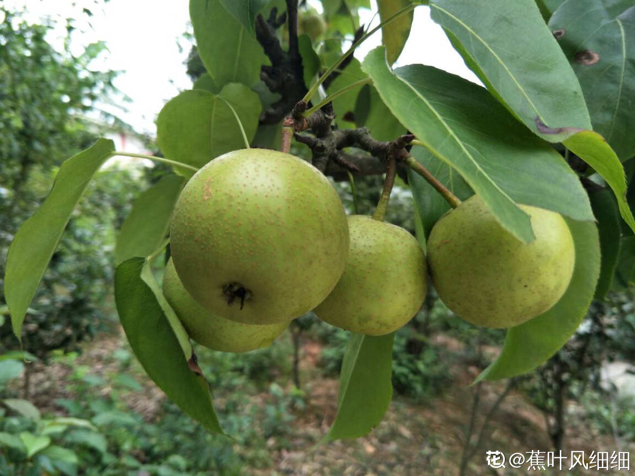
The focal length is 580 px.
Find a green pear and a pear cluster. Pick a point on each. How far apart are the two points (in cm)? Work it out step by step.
Green pear: pixel (259, 236), depth ≈ 24.0 cm
Pear cluster: pixel (340, 259), depth ≈ 26.3 cm
Offset across the image ≈ 3.6 cm
Depth offset = 26.3 − 24.0 = 2.3 cm
Distance = √(offset across the image² + depth offset²) = √(3.6² + 2.3²) = 4.3 cm
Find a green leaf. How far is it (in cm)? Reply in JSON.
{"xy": [479, 143], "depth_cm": 24.4}
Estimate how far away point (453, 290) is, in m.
0.298
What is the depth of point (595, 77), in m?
0.303
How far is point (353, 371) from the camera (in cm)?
38.5
